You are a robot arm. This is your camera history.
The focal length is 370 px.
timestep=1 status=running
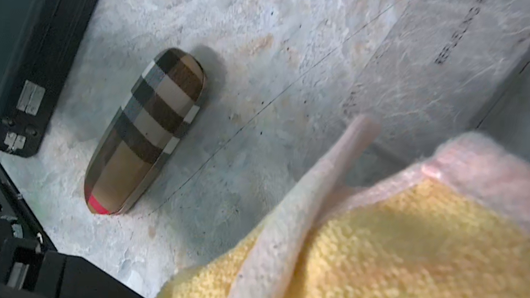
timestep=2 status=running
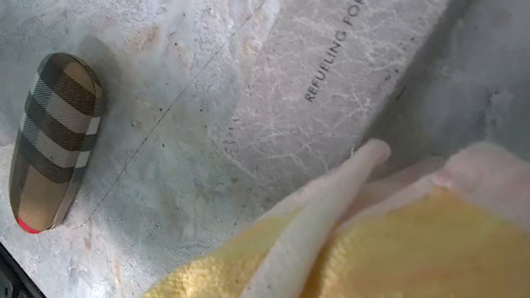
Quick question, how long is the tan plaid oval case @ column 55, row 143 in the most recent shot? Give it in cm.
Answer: 15.8 centimeters
